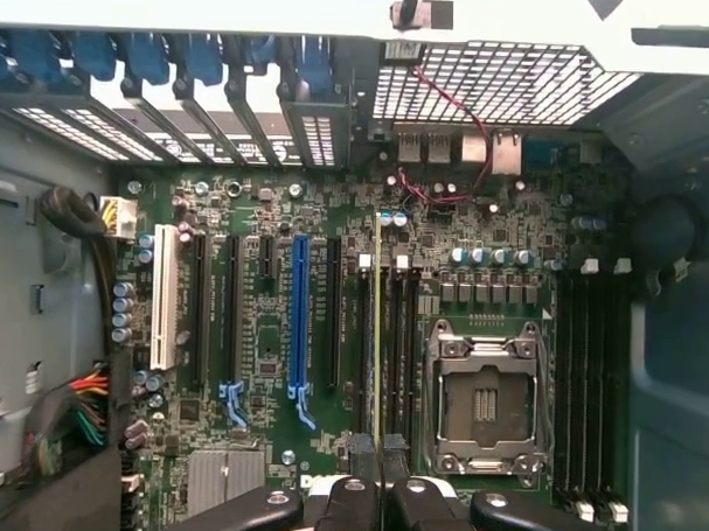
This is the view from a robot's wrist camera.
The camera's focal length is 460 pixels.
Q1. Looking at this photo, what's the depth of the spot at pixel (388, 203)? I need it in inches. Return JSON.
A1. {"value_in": 11.4}

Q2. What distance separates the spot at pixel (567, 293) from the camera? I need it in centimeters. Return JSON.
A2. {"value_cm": 28.6}

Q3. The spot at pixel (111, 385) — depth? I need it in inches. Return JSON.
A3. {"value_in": 10.2}

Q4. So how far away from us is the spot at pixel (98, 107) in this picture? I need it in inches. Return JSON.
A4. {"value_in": 7.6}

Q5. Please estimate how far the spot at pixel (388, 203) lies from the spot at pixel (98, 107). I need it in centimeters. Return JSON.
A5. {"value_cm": 16.3}

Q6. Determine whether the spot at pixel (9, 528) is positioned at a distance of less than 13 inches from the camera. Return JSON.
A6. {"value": true}

